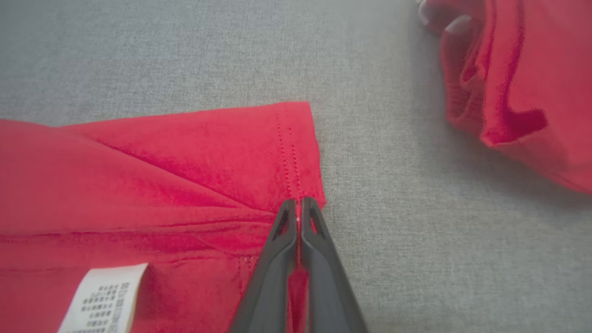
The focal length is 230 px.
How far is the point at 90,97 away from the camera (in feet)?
0.453

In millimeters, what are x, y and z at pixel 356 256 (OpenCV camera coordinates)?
(29, 35, 111)

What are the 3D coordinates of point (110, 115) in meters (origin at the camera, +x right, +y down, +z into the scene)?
(-0.110, -0.042, 0.133)

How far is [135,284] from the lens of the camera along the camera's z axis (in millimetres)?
87

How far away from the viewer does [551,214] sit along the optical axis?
11.9 centimetres

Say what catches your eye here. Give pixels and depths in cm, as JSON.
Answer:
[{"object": "red hem", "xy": [296, 152], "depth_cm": 11.3}]

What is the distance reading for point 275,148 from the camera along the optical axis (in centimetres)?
11.3

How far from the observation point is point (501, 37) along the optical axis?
84mm

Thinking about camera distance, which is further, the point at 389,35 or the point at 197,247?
the point at 389,35

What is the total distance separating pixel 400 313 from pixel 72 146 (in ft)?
0.575

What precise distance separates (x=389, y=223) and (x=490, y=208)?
56mm

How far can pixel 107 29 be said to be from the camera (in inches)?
6.30

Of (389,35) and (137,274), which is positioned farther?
(389,35)

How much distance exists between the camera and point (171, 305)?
96 millimetres

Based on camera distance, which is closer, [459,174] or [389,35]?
[459,174]

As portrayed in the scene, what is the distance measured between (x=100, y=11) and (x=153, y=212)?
0.185 m

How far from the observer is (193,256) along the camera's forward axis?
0.336ft

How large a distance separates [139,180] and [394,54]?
0.552 feet
